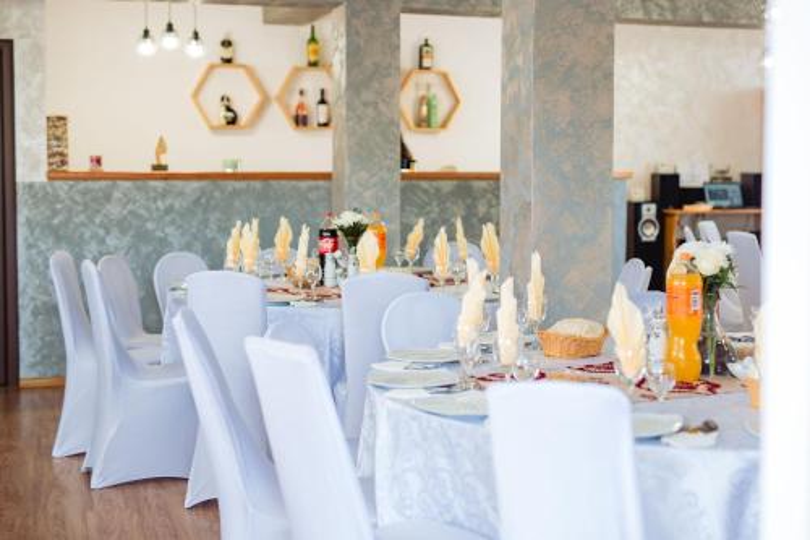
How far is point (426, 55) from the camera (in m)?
11.992
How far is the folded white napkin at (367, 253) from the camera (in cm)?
628.9
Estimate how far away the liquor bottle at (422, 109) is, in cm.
1210.2
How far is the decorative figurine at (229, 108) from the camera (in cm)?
1154.7
